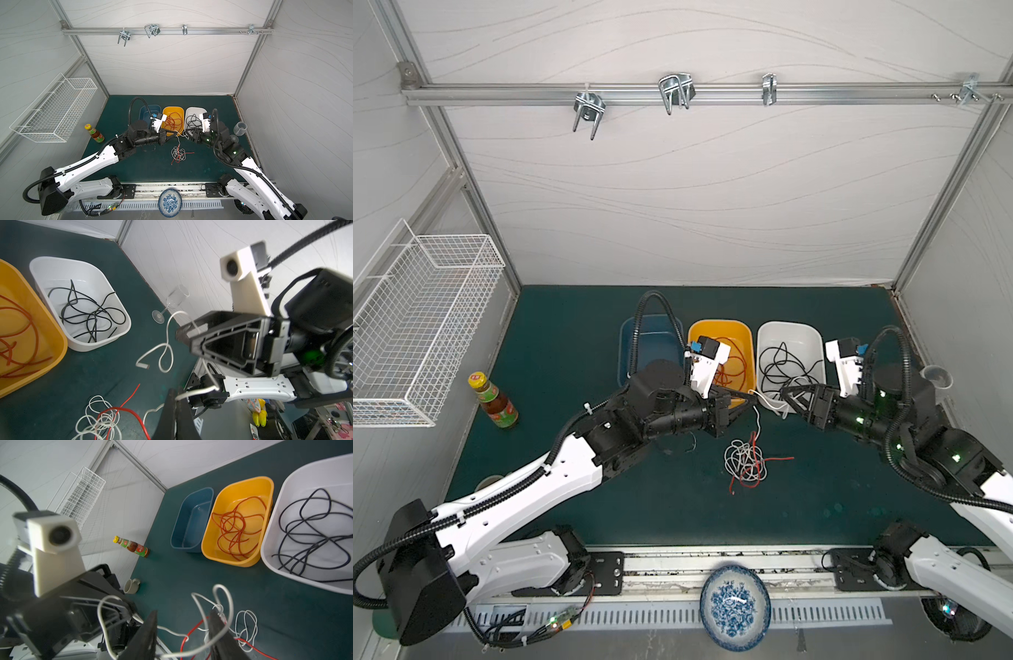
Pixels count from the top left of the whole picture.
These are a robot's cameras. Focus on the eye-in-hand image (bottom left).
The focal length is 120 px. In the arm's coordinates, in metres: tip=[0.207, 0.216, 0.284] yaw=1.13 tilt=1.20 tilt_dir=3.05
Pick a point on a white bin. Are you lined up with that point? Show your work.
White bin: pixel (267, 554)
Spot straight below the gripper: (264, 631)
Gap right in the image ≈ 0.062 m
Gap up in the image ≈ 0.133 m
Image right, in the arm's axes = (cos(yaw), sin(yaw)) = (cos(1.13), sin(1.13)) = (0.427, 0.904)
Image up, in the arm's axes = (-sin(yaw), cos(yaw)) = (-0.904, 0.427)
Move = gap right × image right + gap up × image up = 0.062 × (0.427, 0.904) + 0.133 × (-0.904, 0.427) = (-0.094, 0.113) m
Target = tip + move = (0.207, 0.216) + (-0.094, 0.113) = (0.113, 0.329) m
Distance to move = √((-0.094)² + 0.113²) = 0.147 m
Lined up (within 0.02 m)? 0.147 ≥ 0.02, so no
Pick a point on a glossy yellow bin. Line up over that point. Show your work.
Glossy yellow bin: pixel (207, 546)
Spot straight below the gripper: (264, 631)
Gap right in the image ≈ -0.079 m
Gap up in the image ≈ 0.216 m
Image right, in the arm's axes = (cos(yaw), sin(yaw)) = (cos(1.13), sin(1.13)) = (0.427, 0.904)
Image up, in the arm's axes = (-sin(yaw), cos(yaw)) = (-0.904, 0.427)
Move = gap right × image right + gap up × image up = -0.079 × (0.427, 0.904) + 0.216 × (-0.904, 0.427) = (-0.229, 0.021) m
Target = tip + move = (0.207, 0.216) + (-0.229, 0.021) = (-0.022, 0.237) m
Distance to move = √((-0.229)² + 0.021²) = 0.230 m
Lined up already (within 0.02 m)? 0.230 ≥ 0.02, so no
